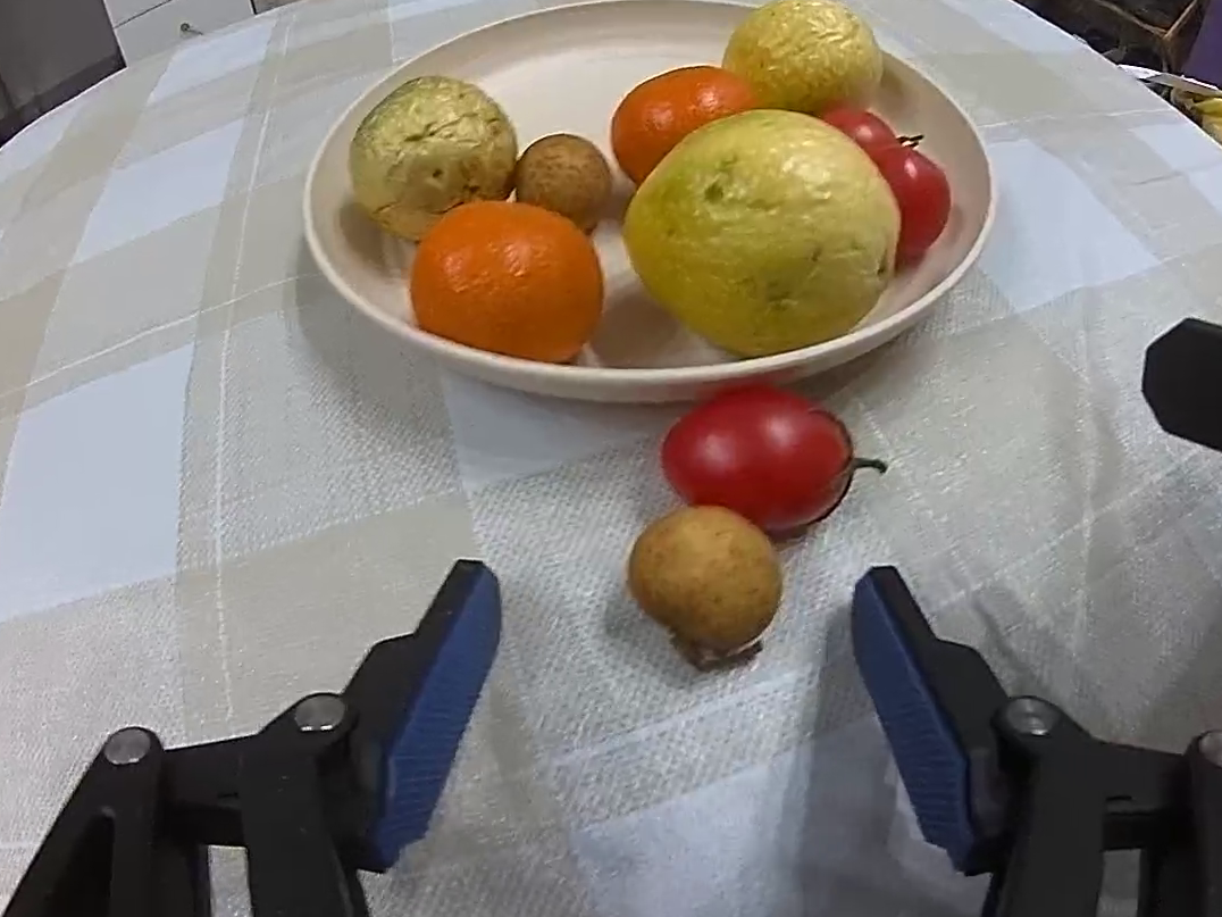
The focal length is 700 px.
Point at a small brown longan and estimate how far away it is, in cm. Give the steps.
Position in the image: (706, 580)
Opposite edges: (655, 521), (763, 635)
Size in pixels = √((763 - 655)² + (635 - 521)²) = 157 px
Physical size ≈ 3.1 cm
Distance = focal length · physical size / size in pixels = 700 · 3.1 / 157 = 13.8 cm
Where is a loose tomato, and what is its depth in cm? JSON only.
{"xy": [758, 457], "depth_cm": 14.6}
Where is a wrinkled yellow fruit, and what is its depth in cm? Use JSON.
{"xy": [806, 51], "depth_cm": 21.7}
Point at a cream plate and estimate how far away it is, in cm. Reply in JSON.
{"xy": [965, 182], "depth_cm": 21.5}
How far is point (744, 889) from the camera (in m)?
0.112
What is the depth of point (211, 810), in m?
0.058
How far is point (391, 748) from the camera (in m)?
0.070
